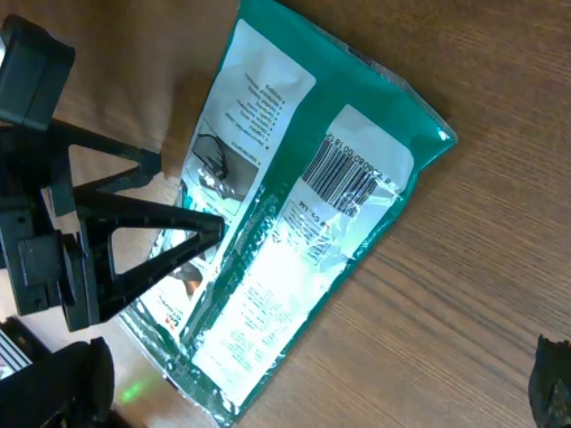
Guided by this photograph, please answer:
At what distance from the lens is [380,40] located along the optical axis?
0.666ft

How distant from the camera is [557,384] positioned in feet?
0.259

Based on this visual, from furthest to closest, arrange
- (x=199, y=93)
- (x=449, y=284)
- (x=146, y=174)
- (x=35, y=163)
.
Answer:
(x=146, y=174) → (x=199, y=93) → (x=35, y=163) → (x=449, y=284)

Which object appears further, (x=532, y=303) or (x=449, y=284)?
(x=449, y=284)

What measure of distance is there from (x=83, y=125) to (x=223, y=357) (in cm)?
22.9

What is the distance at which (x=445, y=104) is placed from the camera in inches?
7.56

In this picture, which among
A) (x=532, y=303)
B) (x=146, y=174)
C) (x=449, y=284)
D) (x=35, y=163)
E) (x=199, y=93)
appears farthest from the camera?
(x=146, y=174)

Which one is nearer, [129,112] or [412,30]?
[412,30]

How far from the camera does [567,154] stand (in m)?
0.168

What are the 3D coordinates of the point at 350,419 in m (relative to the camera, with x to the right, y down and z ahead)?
(0.043, 0.135, 0.275)

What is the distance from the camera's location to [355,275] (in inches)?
9.64

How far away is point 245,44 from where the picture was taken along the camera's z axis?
23.4 centimetres

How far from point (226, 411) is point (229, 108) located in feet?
0.782

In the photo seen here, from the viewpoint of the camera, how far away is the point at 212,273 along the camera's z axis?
29.9cm

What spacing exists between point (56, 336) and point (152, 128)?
337 mm

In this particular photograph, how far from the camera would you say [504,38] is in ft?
0.563

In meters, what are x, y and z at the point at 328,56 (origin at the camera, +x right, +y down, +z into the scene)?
(0.022, -0.079, 0.209)

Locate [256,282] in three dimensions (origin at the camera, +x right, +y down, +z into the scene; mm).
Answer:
(-18, 45, 278)

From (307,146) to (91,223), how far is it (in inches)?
4.41

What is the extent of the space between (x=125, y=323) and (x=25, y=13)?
0.945 feet

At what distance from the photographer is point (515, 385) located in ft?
0.670

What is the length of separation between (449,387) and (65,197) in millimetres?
235
